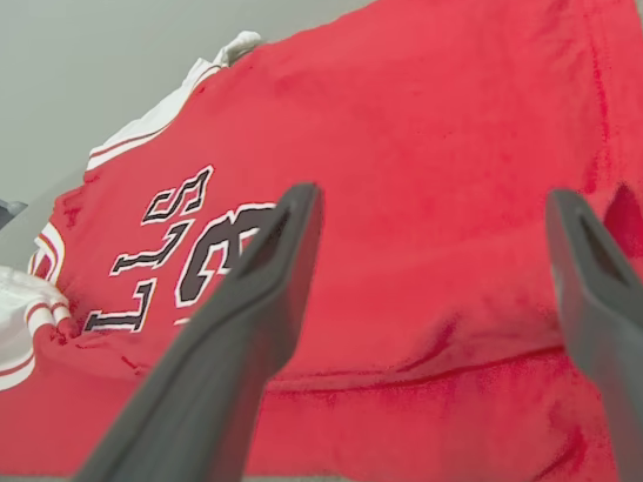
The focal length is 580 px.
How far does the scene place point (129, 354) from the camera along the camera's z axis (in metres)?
0.279

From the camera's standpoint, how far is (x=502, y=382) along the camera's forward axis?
5.69 inches

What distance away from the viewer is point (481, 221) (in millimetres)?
169

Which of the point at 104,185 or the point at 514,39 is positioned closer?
the point at 514,39

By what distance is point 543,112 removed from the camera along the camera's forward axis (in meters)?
0.166

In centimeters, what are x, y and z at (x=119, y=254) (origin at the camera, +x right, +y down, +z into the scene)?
(-11.1, 0.6, 35.1)

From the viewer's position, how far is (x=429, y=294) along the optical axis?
0.163m

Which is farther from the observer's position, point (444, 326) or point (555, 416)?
point (444, 326)

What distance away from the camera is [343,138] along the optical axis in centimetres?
23.9

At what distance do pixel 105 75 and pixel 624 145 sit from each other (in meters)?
0.837

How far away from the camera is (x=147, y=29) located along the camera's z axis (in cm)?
77.0

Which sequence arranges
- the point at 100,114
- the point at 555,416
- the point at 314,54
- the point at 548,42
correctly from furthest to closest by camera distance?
the point at 100,114 → the point at 314,54 → the point at 548,42 → the point at 555,416

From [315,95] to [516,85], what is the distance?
11.2cm

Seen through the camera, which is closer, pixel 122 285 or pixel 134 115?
pixel 122 285

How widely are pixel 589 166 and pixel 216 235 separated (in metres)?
0.177

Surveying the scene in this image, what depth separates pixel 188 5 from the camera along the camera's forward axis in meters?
0.724

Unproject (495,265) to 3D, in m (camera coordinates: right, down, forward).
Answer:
(0.046, 0.007, 0.151)

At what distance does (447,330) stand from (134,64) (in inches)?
30.88

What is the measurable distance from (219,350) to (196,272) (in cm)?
20.0

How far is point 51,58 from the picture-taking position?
840 millimetres

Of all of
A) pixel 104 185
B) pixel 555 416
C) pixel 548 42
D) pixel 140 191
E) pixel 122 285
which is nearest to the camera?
pixel 555 416

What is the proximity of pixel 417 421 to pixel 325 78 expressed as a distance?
16.6 cm

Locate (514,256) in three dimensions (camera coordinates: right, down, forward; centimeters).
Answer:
(5.1, 0.5, 14.8)
